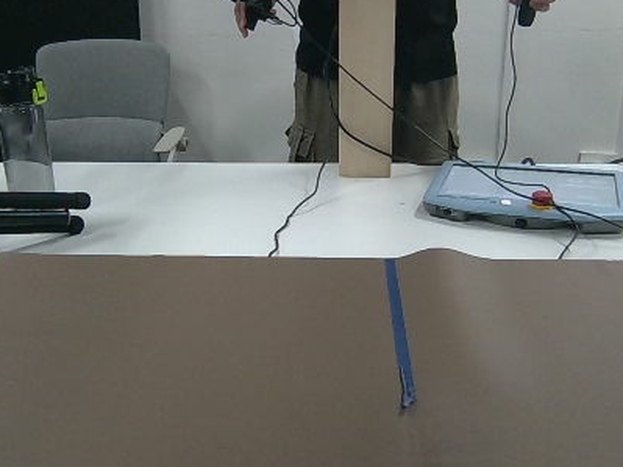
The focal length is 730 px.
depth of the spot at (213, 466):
43.8 cm
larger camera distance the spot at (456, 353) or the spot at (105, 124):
the spot at (105, 124)
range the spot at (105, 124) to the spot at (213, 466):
201.8 cm
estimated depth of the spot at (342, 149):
130.2 cm
